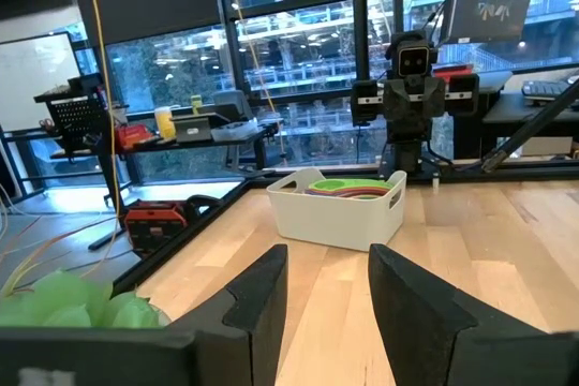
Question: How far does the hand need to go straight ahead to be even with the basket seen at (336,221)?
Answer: The basket seen at (336,221) lies ahead of the gripper tips, along the gripper axis, by 35 centimetres.

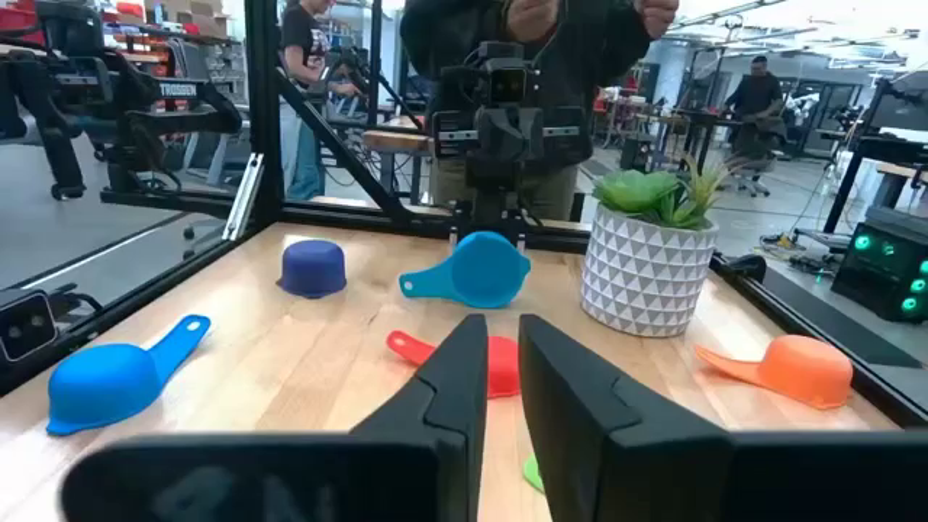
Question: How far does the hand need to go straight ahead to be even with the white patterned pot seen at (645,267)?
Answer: The white patterned pot seen at (645,267) lies ahead of the gripper tips, along the gripper axis, by 36 centimetres.

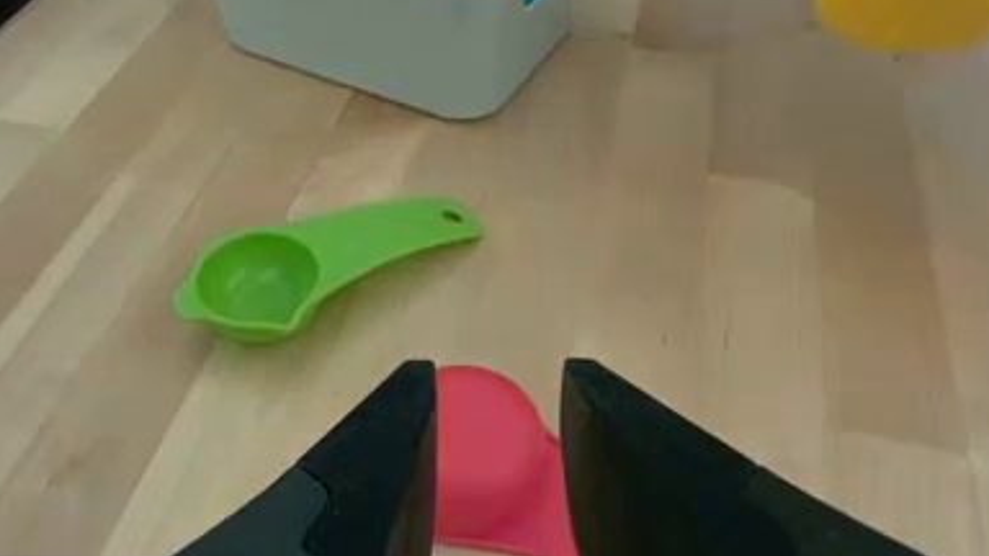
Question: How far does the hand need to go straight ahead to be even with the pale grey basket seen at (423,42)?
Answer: The pale grey basket seen at (423,42) lies ahead of the gripper tips, along the gripper axis, by 31 centimetres.

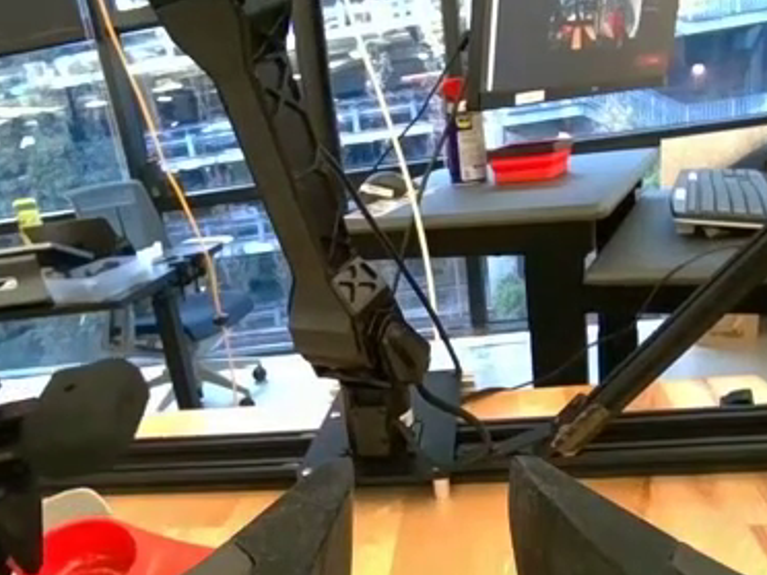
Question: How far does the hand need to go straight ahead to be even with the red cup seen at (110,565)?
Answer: The red cup seen at (110,565) lies ahead of the gripper tips, along the gripper axis, by 22 centimetres.

